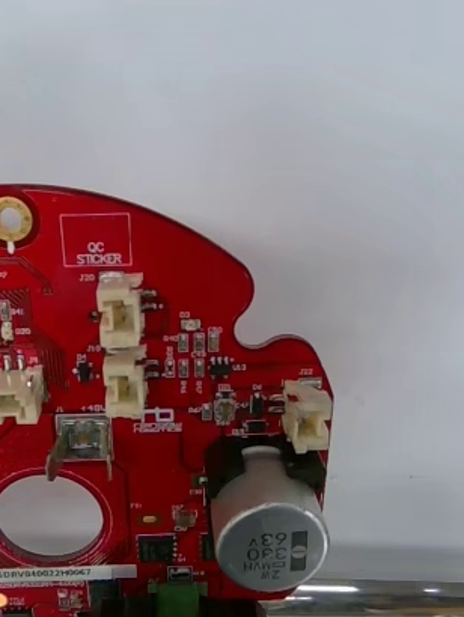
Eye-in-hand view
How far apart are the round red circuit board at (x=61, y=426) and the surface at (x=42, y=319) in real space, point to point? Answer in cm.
2.2 cm
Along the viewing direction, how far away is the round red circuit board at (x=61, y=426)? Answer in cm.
11.1 cm
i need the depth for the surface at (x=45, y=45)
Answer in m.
0.101 m
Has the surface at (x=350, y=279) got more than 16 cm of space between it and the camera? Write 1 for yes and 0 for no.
0
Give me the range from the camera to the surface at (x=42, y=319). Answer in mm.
103 mm
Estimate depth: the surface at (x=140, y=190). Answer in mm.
113 mm
